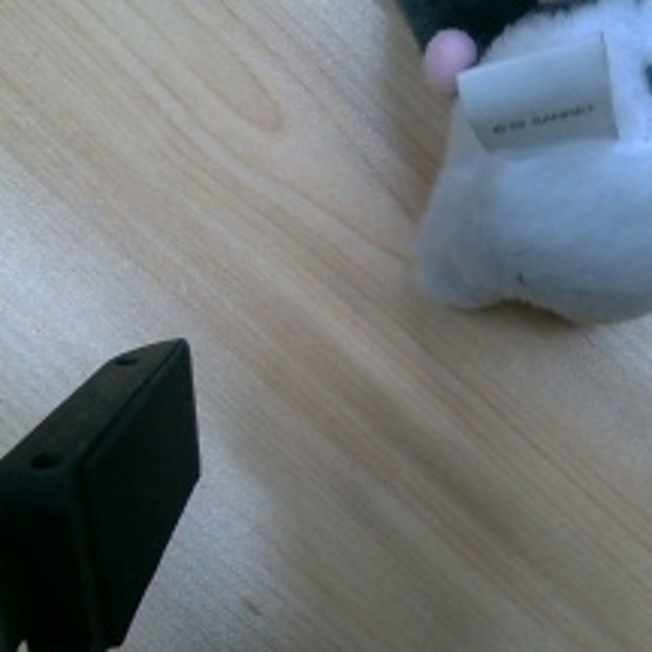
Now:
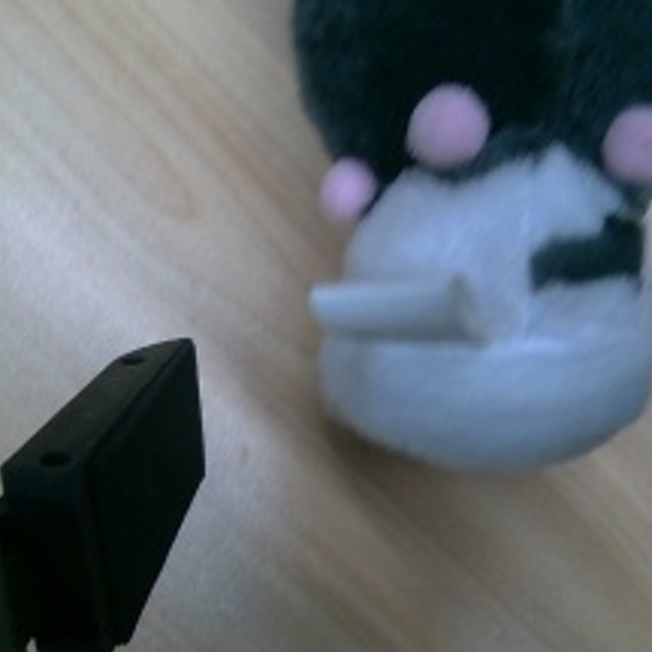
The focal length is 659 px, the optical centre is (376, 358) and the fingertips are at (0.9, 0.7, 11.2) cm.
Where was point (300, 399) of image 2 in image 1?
[389, 302]
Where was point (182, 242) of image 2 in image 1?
[271, 151]
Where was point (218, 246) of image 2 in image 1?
[306, 153]
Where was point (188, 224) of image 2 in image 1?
[277, 134]
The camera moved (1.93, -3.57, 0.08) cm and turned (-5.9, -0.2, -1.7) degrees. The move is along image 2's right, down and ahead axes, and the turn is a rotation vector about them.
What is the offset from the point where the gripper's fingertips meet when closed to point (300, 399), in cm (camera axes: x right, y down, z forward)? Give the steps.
Same point in image 1: (389, 302)
Lens distortion: small
Corrected for the turn = (389, 302) rotated by (5.9, 0.2, 1.7) degrees = (394, 233)
Shift in y = 233 − 399 = -166 px
Pixels from centre = 233 − 358 = -125 px
Depth = (focal length × move down − pixels from centre × move ahead) / shift = (659 × (-3.57) − (-125) × 0.08) / (-166) = (-2352.63 − (-10)) / (-166) = -2342.63 / (-166) = 14.1 cm
Right of the camera = (x − centre x) × depth / focal length = (300 − 376) × 14.1 / 659 = -1.6 cm
Down from the camera = (y − centre y) × depth / focal length = (399 − 358) × 14.1 / 659 = 0.9 cm
Offset = (right, down, depth) − fingertips = (-1.6, 0.9, 14.1) − (0.9, 0.7, 11.2) = (-2.5, 0.2, 2.9) cm
Between the fingers? no
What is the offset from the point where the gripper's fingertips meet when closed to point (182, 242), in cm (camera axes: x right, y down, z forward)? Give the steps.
Same point in image 1: (271, 151)
Lens distortion: small
Corrected for the turn = (271, 151) rotated by (5.9, 0.2, 1.7) degrees = (277, 71)
Shift in y = 71 − 242 = -171 px
Pixels from centre = 71 − 358 = -287 px
Depth = (focal length × move down − pixels from centre × move ahead) / shift = (659 × (-3.57) − (-287) × 0.08) / (-171) = (-2352.63 − (-22.96)) / (-171) = -2329.67 / (-171) = 13.6 cm
Right of the camera = (x − centre x) × depth / focal length = (182 − 376) × 13.6 / 659 = -4.0 cm
Down from the camera = (y − centre y) × depth / focal length = (242 − 358) × 13.6 / 659 = -2.4 cm
Offset = (right, down, depth) − fingertips = (-4.0, -2.4, 13.6) − (0.9, 0.7, 11.2) = (-4.9, -3.1, 2.4) cm
Between the fingers? no
